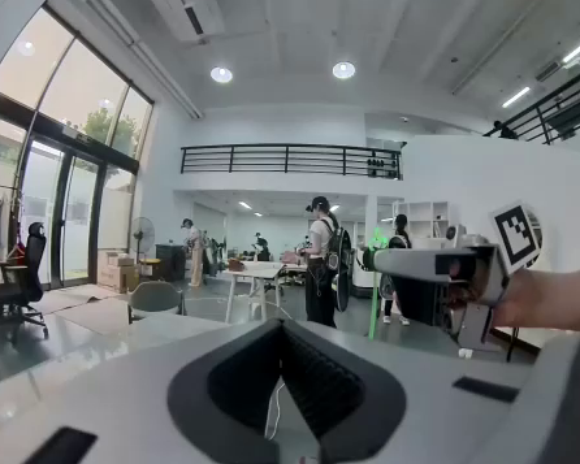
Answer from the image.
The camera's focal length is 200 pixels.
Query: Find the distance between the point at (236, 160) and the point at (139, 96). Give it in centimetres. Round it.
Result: 290 centimetres
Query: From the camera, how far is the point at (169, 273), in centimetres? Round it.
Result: 384 centimetres
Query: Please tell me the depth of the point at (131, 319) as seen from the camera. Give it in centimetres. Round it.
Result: 136 centimetres
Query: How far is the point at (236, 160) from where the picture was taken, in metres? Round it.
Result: 4.80 metres
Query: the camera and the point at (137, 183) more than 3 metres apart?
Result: yes
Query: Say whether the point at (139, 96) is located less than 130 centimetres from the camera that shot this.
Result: no
